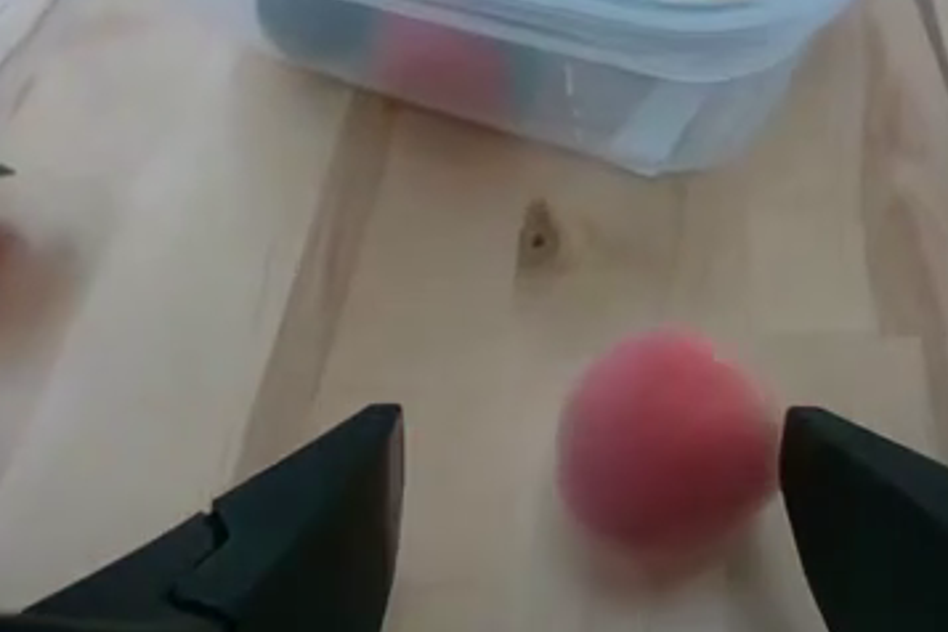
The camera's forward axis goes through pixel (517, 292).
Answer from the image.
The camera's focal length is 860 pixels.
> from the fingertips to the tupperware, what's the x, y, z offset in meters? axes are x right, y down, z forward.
(0.010, -0.057, 0.040)
